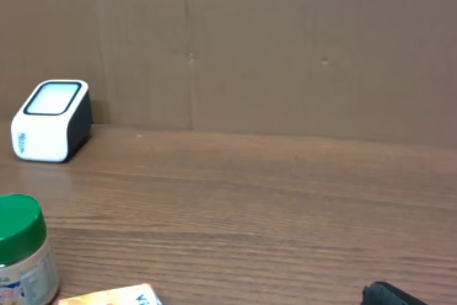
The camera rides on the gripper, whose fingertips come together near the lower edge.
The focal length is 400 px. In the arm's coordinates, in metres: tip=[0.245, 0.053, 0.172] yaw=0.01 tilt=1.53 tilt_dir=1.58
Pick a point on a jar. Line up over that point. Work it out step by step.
Jar: pixel (4, 242)
Spot straight below the gripper: below the image
Error right in the image ≈ -0.127 m
Error up in the image ≈ 0.157 m
Image right, in the arm's axes = (cos(yaw), sin(yaw)) = (cos(0.01), sin(0.01)) = (1.000, 0.010)
Image up, in the arm's axes = (-sin(yaw), cos(yaw)) = (-0.010, 1.000)
Move = error right × image right + error up × image up = -0.127 × (1.000, 0.010) + 0.157 × (-0.010, 1.000) = (-0.129, 0.156) m
New position = tip + move = (0.245, 0.053) + (-0.129, 0.156) = (0.116, 0.209) m
Length of the move = √((-0.129)² + 0.156²) = 0.202 m
Lined up before the move (within 0.02 m)? 0.202 ≥ 0.02, so no
